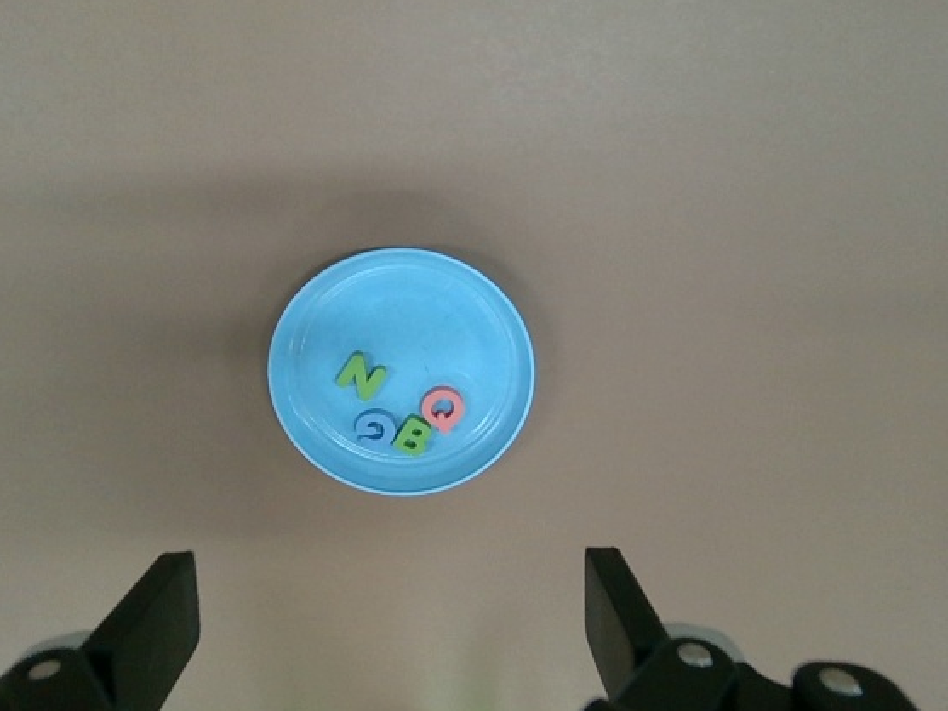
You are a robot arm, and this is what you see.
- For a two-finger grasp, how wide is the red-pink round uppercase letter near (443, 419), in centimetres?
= 3.4
